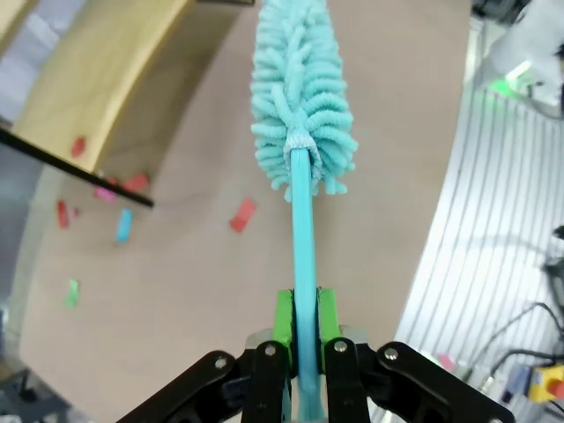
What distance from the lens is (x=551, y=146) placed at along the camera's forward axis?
1.848 ft

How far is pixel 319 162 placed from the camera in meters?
0.162

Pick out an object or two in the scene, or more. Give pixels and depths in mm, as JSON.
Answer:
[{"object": "grip", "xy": [304, 326], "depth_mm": 129}]

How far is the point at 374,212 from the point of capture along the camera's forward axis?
1.418 ft

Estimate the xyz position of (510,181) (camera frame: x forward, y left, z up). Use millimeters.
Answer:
(561, -477, 76)

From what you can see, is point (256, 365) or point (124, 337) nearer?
point (256, 365)

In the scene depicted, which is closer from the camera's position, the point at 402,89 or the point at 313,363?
the point at 313,363

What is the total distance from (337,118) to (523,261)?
0.615 meters

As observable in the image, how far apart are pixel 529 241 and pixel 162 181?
0.713 meters

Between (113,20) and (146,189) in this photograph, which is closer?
(113,20)

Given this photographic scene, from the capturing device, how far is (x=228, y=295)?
1.403ft

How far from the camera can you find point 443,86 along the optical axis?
0.454 metres

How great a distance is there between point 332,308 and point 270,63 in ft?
0.465

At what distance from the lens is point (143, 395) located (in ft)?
1.348

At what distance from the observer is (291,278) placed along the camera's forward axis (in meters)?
0.426

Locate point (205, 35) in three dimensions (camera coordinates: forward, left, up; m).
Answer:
(0.496, 0.144, 0.323)

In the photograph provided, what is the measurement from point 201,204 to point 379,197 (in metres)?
0.253

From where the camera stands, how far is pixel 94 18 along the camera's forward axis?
0.333 metres
